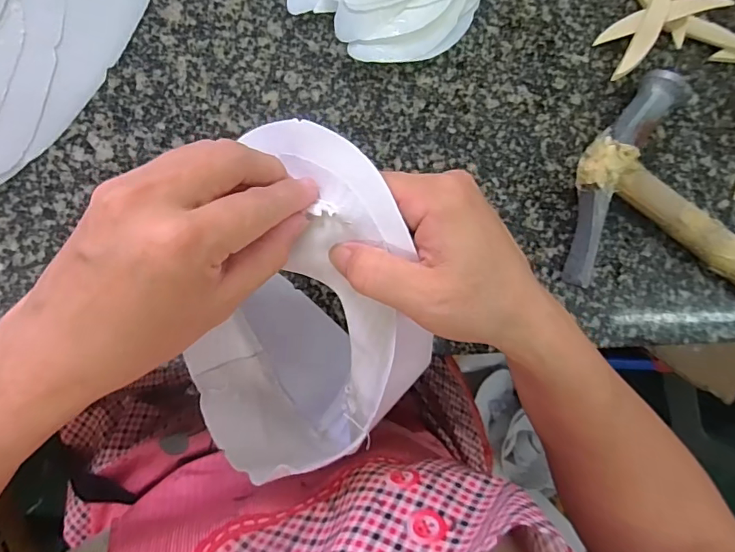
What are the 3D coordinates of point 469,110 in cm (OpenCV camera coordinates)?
(6.4, -10.6, 30.0)

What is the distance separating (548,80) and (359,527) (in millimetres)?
275

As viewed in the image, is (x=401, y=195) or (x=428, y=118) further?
(x=428, y=118)

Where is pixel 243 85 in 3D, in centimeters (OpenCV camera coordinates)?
(-7.3, -11.2, 27.1)

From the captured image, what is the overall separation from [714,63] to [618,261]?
0.152m

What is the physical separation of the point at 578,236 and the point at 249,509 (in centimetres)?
24.8

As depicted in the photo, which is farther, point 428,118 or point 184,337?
point 428,118

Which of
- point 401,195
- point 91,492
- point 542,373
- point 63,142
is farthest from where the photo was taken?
point 91,492

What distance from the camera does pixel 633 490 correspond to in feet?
0.827

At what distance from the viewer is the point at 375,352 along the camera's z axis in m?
0.229

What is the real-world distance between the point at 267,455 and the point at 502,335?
134 mm

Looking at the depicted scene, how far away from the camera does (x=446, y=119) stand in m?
0.299

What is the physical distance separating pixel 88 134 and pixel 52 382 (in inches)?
6.15

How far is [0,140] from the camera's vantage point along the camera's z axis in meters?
0.245

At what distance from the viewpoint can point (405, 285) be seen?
19.2 centimetres

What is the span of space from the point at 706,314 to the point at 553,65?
207 millimetres

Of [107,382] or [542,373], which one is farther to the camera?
[542,373]

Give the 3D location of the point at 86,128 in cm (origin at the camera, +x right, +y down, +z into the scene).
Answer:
(-15.7, -8.3, 25.7)

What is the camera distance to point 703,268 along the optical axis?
1.149 feet

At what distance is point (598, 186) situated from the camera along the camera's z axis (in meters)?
0.301

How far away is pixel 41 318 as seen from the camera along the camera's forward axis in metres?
0.162

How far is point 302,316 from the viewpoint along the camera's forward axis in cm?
30.7

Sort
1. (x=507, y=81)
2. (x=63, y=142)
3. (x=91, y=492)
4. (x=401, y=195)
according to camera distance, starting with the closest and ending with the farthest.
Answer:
(x=401, y=195) < (x=63, y=142) < (x=507, y=81) < (x=91, y=492)
